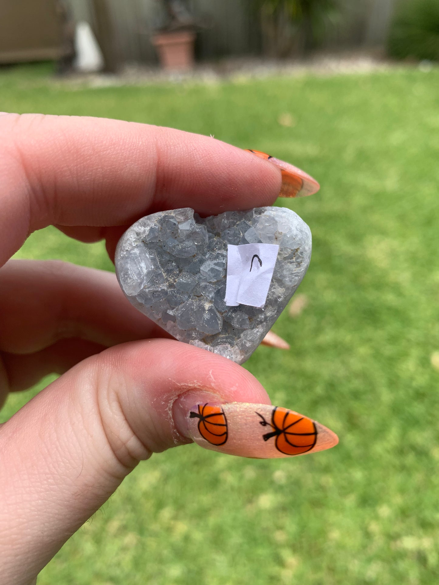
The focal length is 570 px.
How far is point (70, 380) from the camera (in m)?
0.122
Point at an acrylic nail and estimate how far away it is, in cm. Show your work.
Location: (257, 430)
Opposite edges: (186, 422), (337, 440)
Span in the image = sqrt((337 - 186)^2 + (440 - 422)^2) = 152 px
True span: about 3.0 cm
Distance from the camera = focal length * true span / span in the image = 570 * 3.0 / 152 = 11.2 cm
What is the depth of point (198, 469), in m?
0.193
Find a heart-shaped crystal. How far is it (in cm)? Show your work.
Location: (198, 273)
Opposite edges: (119, 277), (306, 268)
Span in the image = sqrt((306 - 119)^2 + (277 - 268)^2) = 187 px
True span: about 4.3 cm
Distance from the camera = focal length * true span / span in the image = 570 * 4.3 / 187 = 13.1 cm
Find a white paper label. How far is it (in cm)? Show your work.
Location: (249, 273)
Opposite edges: (239, 304), (259, 244)
Span in the image = sqrt((259 - 239)^2 + (304 - 244)^2) = 63 px
True span: about 1.4 cm
Distance from the camera = focal length * true span / span in the image = 570 * 1.4 / 63 = 12.7 cm
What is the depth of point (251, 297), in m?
0.127
